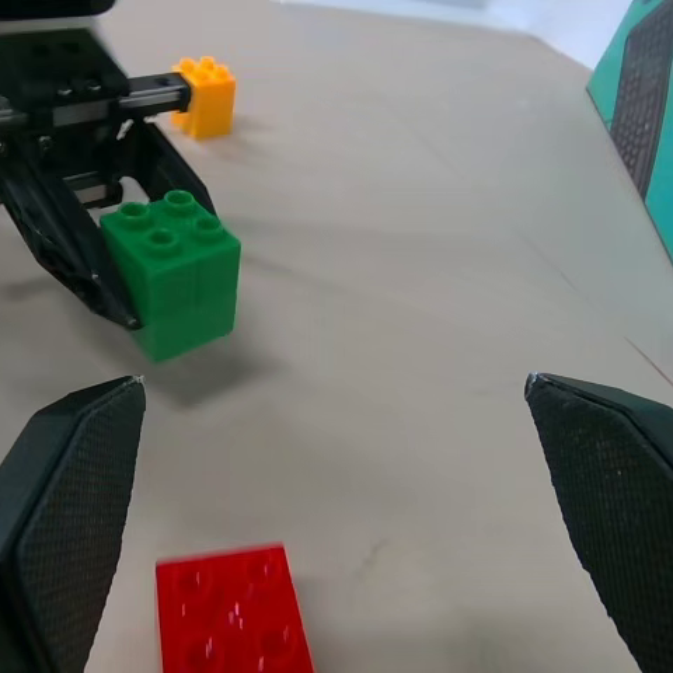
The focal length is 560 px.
Query: Find the true width of the green cube located at (x=168, y=272). (Unit: centimeters) Roughly is fine. Don't use digits.
Result: Four centimetres
Query: Need depth of the red cube located at (x=227, y=609) from the camera. (Unit: centimeters) Roughly is fine. Don't use digits.
Result: Twelve centimetres
Query: What's the spatial distance between the green cube located at (x=168, y=272) and the red cube located at (x=227, y=609)? (Unit: centimeters) Roughly is fine. Don't use digits.
Result: Nine centimetres
